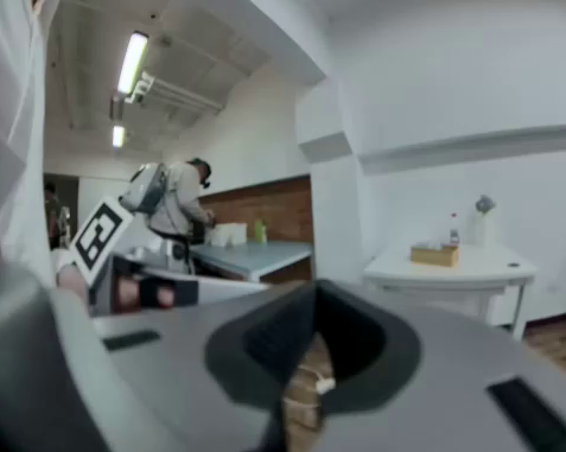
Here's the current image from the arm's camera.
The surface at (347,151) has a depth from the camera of 120.0 cm.
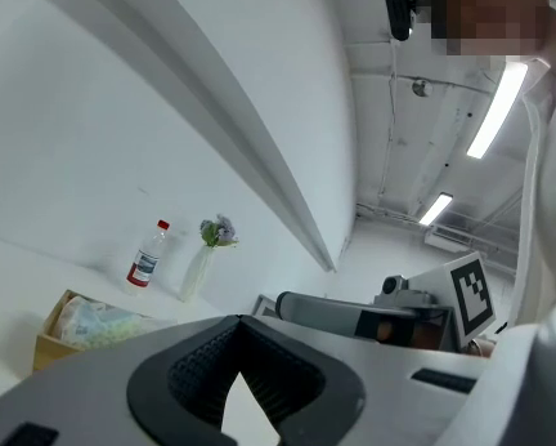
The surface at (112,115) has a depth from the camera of 36.5 cm.
